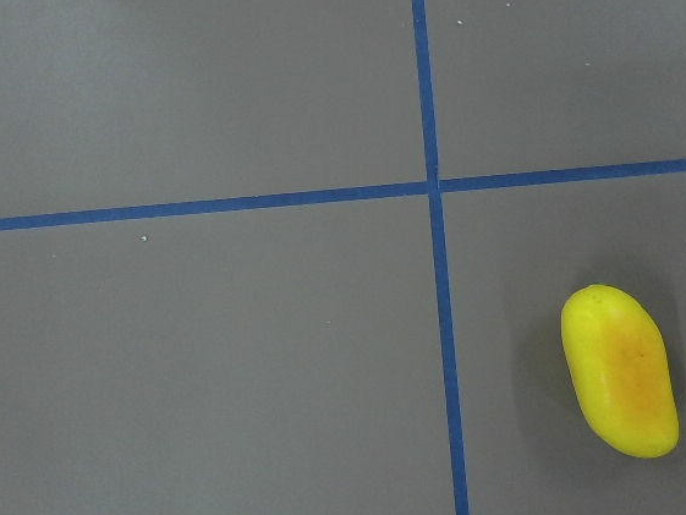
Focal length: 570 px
How long is the mango at (619,371) in reality (cm)? A rough figure will do. Just the number.
=> 11
Looking at this photo, what's the depth of the mango at (619,371) (cm)? A rough figure will do. Just the number.
=> 36
